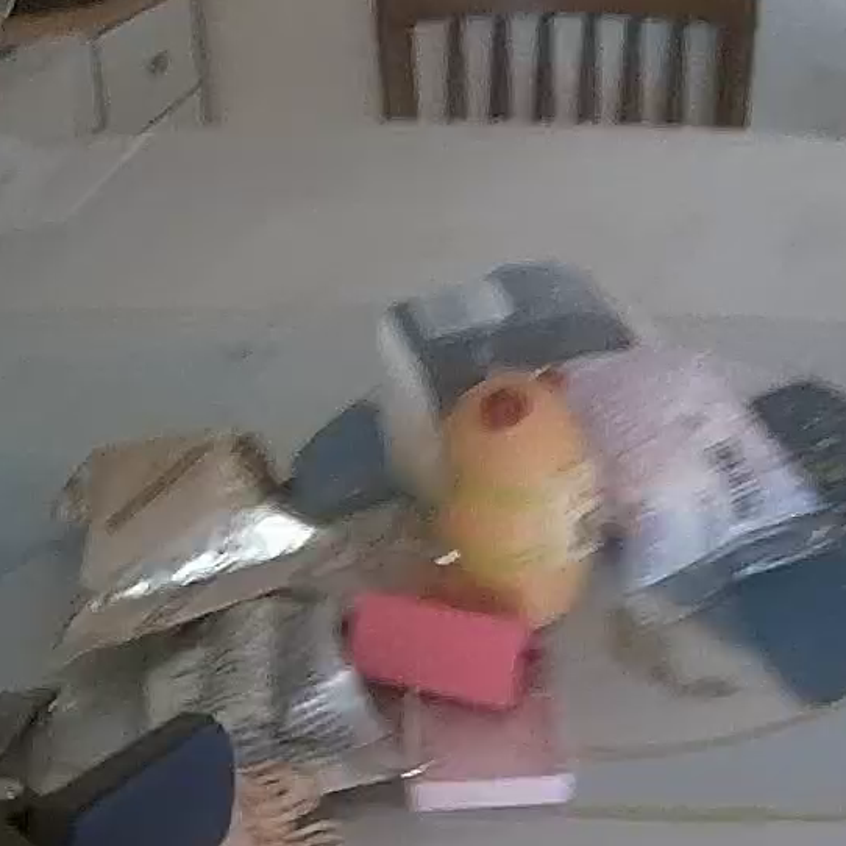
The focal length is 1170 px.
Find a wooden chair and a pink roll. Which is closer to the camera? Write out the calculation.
Wooden chair: at (564, 38), depth ≈ 136.7 cm
Pink roll: at (444, 650), depth ≈ 31.8 cm
Compare the depths: 31.8 < 136.7
Closer to the camera: pink roll
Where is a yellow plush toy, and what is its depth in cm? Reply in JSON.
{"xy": [517, 506], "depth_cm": 32.6}
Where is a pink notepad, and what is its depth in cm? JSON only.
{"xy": [490, 751], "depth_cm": 30.4}
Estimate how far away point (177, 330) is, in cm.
53.2
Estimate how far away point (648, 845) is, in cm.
28.8
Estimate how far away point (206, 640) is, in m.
0.330
